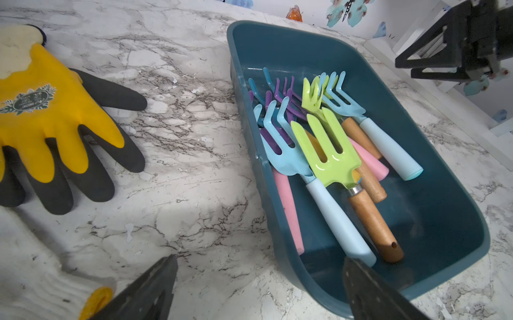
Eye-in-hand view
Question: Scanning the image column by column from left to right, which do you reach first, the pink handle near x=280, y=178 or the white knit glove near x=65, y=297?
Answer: the white knit glove

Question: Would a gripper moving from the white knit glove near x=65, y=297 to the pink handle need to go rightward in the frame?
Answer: yes

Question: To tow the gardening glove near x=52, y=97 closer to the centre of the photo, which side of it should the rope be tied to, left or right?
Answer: right

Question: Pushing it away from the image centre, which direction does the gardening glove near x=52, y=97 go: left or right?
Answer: left

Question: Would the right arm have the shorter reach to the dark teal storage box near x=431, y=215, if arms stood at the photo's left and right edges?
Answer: yes

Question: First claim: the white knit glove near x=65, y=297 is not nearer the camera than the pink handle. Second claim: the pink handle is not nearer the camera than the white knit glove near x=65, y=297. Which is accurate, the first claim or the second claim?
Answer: the second claim

